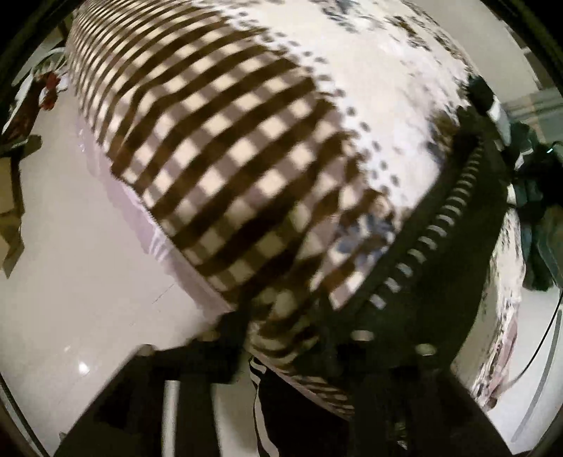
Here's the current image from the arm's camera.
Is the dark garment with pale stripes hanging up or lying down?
It is lying down on the patterned fabric.

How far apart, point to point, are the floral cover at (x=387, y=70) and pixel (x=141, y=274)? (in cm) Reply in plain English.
I get 76.4 cm.

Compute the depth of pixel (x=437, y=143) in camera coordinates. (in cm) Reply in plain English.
Looks like 23.3 cm.

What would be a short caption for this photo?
Gripper over clothing on a bed

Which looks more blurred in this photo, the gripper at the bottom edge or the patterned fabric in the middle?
The gripper at the bottom edge looks more blurred.

